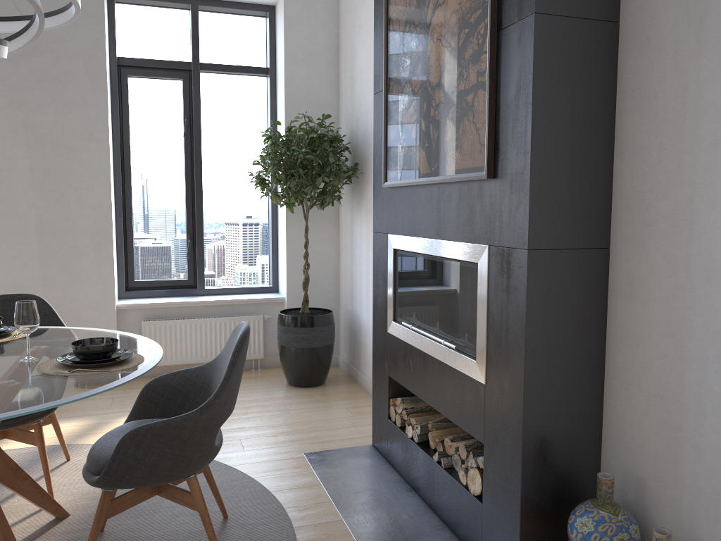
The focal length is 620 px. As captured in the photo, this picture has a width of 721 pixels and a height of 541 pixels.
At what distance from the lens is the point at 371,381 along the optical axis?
4480mm

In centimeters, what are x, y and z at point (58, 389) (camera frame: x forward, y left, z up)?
(193, 93, -37)

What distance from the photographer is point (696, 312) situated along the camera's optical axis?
1776mm

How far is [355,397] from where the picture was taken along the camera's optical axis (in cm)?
442

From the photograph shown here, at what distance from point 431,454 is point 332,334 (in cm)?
197

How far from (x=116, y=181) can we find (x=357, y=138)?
194 cm

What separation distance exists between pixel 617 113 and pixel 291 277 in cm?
340

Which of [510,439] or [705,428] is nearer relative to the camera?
[705,428]

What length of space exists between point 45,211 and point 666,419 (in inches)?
165

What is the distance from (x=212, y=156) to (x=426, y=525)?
144 inches

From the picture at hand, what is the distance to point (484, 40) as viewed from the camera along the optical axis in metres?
2.19

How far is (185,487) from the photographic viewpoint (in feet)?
9.75

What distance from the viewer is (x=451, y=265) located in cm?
254

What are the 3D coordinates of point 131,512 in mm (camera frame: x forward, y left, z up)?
(2730, 1002, -1057)

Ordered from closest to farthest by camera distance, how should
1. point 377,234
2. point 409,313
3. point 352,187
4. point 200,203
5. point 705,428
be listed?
1. point 705,428
2. point 409,313
3. point 377,234
4. point 352,187
5. point 200,203

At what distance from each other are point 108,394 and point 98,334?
1922mm

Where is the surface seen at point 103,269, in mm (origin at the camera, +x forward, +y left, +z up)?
(4638, 1911, 8)

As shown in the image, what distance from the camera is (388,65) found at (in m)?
3.08

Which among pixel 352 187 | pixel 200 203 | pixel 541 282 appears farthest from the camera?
pixel 200 203

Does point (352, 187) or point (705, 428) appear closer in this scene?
point (705, 428)

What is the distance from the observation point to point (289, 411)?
4.12m

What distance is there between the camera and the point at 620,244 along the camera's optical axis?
2054 mm

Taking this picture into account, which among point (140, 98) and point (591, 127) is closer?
point (591, 127)
